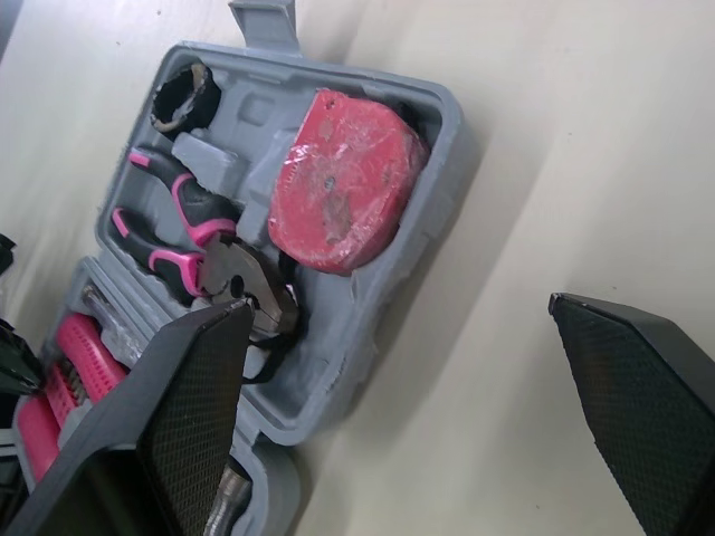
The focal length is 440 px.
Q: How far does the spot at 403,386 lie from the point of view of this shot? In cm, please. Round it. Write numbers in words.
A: fourteen centimetres
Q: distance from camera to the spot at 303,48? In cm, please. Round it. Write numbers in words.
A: nineteen centimetres
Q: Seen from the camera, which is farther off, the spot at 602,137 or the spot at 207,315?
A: the spot at 602,137
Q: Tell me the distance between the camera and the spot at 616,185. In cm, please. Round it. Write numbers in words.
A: eleven centimetres
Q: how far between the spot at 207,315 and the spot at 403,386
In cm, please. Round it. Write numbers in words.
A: seven centimetres
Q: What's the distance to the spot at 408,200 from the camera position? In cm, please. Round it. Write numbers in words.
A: twelve centimetres
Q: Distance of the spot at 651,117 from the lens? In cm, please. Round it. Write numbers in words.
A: eleven centimetres
